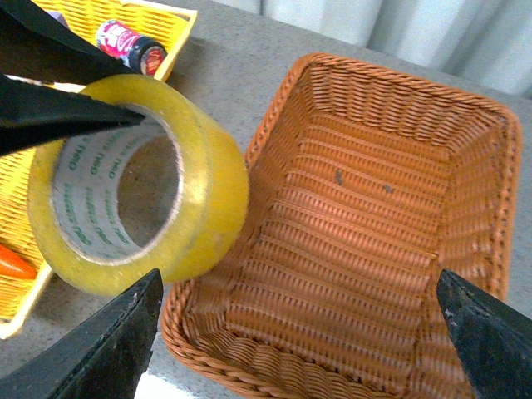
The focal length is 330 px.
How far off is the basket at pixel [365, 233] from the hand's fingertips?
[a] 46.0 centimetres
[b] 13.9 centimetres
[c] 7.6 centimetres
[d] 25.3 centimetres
d
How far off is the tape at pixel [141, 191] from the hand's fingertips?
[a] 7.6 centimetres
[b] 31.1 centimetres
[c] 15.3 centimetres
b
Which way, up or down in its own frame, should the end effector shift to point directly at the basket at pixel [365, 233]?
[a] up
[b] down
b
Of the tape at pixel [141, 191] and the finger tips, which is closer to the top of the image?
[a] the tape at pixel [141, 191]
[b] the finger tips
a
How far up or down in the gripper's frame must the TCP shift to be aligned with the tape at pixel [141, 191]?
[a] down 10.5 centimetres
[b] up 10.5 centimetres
a
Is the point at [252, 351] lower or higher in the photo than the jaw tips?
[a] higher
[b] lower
b
